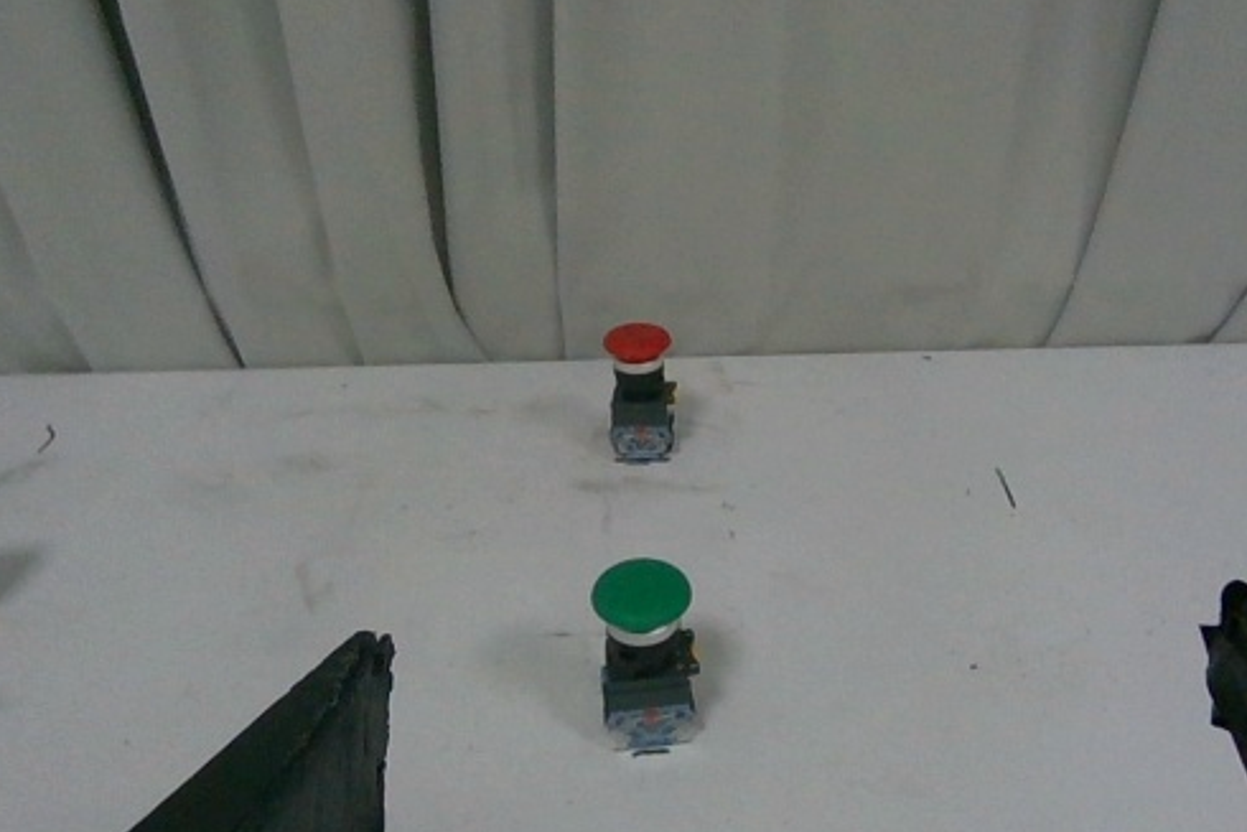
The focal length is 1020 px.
Prompt: For moving the green button located at <642, 594> to the red-capped button located at <632, 344>, state the direction in the image: up or down.
Response: Up

Prompt: Quick check: is the green button located at <642, 594> too wide for fingers that open to 0.02 m? (Y/N)
Response: Y

Prompt: To get to the red-capped button located at <632, 344>, which way along the depth axis does the green button located at <642, 594> move, closer to the camera or farther from it?
Response: Farther

